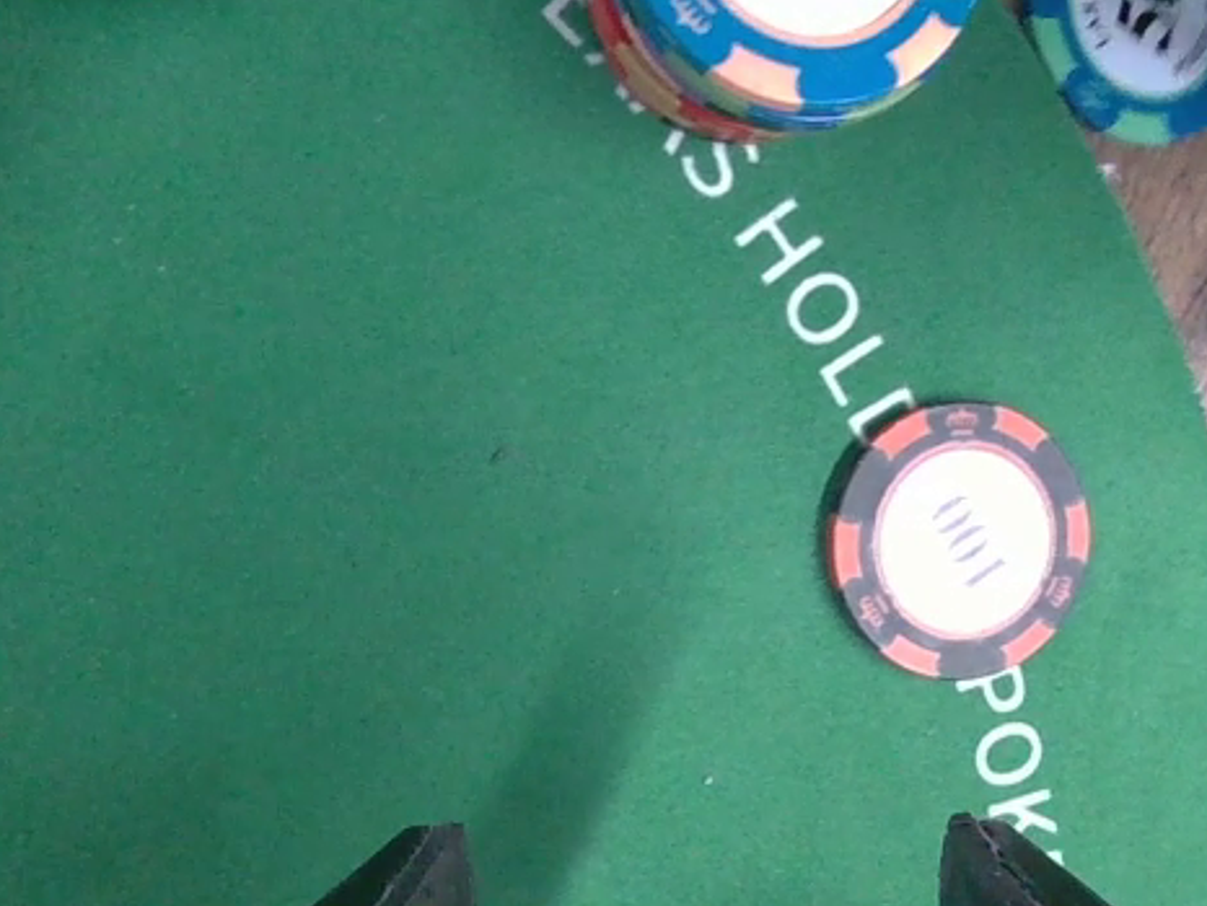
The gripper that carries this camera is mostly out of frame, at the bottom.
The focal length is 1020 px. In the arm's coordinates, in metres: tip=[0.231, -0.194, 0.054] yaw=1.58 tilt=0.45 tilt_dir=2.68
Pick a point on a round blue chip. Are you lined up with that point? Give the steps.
Round blue chip: pixel (1143, 6)
Going straight down, the gripper lands at: (638, 758)
Gap right in the image: about 0.077 m
Gap up in the image: about 0.107 m
Image right, in the arm's axes = (cos(yaw), sin(yaw)) = (cos(1.58), sin(1.58)) = (-0.009, 1.000)
Image up, in the arm's axes = (-sin(yaw), cos(yaw)) = (-1.000, -0.009)
Move = gap right * image right + gap up * image up = 0.077 * (-0.009, 1.000) + 0.107 * (-1.000, -0.009) = (-0.108, 0.076) m
Target = tip + move = (0.231, -0.194) + (-0.108, 0.076) = (0.123, -0.118) m
Length of the move = sqrt((-0.108)^2 + 0.076^2) = 0.132 m
Lined up (within 0.02 m)? 0.132 >= 0.02, so no
